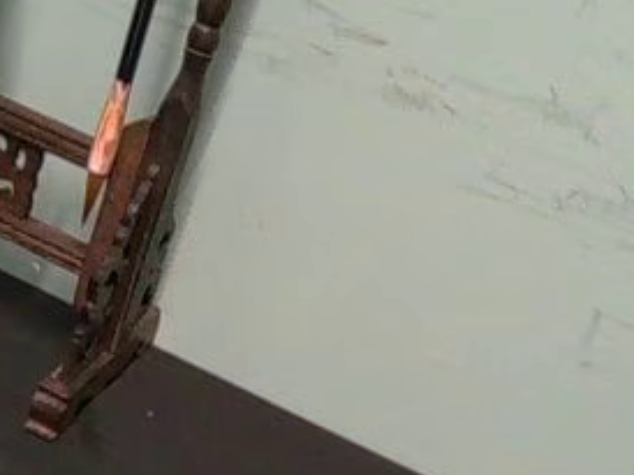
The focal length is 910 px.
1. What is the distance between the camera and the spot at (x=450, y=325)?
Roughly 40.2 centimetres.
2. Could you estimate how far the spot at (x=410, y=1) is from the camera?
Roughly 37.2 centimetres.
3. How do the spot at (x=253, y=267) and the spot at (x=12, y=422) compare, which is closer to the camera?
The spot at (x=12, y=422).
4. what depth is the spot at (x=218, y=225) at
Roughly 42.3 centimetres.
